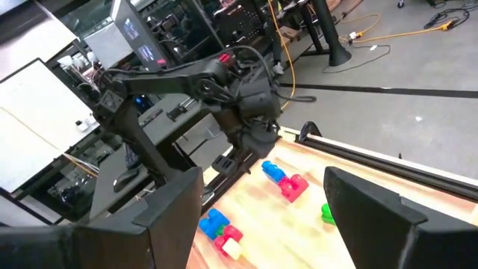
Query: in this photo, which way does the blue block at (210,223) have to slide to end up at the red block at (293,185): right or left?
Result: Right
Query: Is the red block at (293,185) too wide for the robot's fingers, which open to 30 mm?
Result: Yep
